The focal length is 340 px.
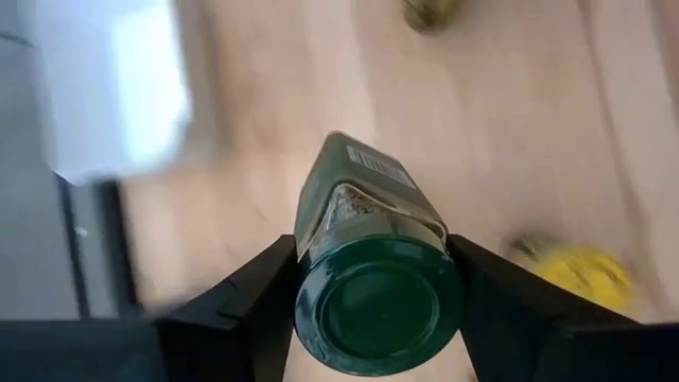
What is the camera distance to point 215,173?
14.46 inches

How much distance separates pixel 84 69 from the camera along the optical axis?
0.358m

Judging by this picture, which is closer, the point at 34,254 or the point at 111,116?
the point at 111,116

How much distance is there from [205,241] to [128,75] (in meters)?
0.210

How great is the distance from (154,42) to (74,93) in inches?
3.87

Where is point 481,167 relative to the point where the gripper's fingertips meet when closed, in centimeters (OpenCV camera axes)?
(11.3, -4.3, 19.4)

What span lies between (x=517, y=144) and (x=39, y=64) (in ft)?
1.458

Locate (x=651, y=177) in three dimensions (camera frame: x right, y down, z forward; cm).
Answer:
(24.9, -1.4, 27.3)

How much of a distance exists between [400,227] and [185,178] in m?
0.349

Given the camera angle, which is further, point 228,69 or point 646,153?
point 228,69

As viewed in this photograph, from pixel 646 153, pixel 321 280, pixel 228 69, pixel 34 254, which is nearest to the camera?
pixel 321 280

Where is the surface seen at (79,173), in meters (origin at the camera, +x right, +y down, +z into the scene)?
(-0.245, -0.020, 0.317)

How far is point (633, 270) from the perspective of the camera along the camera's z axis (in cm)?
27.6

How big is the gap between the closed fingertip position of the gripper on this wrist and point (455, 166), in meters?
0.224

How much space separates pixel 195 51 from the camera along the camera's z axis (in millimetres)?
338

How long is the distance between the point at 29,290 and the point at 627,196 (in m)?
0.657

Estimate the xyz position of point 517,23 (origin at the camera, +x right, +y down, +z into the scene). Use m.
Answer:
(0.152, -0.149, 0.297)

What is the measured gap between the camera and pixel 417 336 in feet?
0.280

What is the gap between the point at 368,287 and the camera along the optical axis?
0.261ft

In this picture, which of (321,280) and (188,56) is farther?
(188,56)

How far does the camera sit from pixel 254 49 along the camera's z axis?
0.357 m

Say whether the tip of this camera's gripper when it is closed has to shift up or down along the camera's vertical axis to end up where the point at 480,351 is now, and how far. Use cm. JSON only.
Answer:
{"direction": "down", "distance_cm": 1.9}

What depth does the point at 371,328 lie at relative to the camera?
83 millimetres

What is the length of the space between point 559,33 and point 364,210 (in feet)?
0.988

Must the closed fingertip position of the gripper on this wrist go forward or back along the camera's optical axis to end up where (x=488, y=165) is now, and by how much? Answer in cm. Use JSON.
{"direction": "forward", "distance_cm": 19.3}

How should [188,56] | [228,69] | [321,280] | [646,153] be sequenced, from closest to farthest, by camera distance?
1. [321,280]
2. [646,153]
3. [188,56]
4. [228,69]

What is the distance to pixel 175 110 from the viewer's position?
0.377 metres
